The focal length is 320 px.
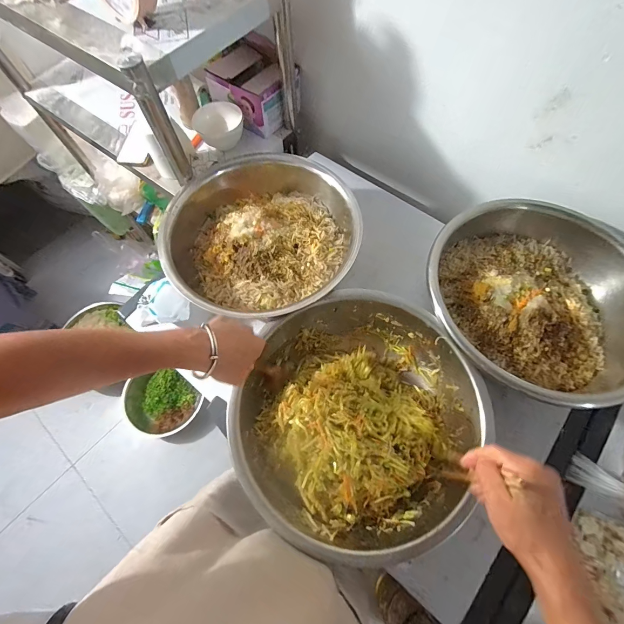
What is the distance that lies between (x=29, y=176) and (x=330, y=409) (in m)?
1.88

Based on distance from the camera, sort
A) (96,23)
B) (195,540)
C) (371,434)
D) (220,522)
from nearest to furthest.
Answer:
(195,540)
(220,522)
(371,434)
(96,23)

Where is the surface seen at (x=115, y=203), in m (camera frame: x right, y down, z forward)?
(-0.743, -0.411, 1.222)

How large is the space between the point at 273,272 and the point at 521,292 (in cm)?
45.8

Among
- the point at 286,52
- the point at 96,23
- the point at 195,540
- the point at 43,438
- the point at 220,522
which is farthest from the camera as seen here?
the point at 43,438

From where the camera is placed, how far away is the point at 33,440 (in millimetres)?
1317

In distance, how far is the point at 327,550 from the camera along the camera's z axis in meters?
0.41

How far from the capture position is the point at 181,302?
677mm

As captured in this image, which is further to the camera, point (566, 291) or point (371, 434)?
point (566, 291)

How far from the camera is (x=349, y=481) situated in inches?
18.72

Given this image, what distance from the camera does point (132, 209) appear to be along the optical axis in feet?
4.24

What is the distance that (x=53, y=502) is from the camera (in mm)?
1342

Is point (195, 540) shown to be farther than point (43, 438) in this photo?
No

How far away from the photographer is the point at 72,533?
134.2 centimetres

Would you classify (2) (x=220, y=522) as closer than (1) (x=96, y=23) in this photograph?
Yes

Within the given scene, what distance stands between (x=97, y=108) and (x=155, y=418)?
1170mm

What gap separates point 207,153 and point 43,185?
1.34 meters

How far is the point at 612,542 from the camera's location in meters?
0.49

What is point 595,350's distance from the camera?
58.6 cm

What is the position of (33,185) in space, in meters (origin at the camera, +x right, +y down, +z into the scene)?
(-1.360, -0.619, 1.580)

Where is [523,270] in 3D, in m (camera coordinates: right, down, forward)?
(0.403, -0.079, 0.616)

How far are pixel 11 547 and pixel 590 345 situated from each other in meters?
2.01

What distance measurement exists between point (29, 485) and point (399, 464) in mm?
1599
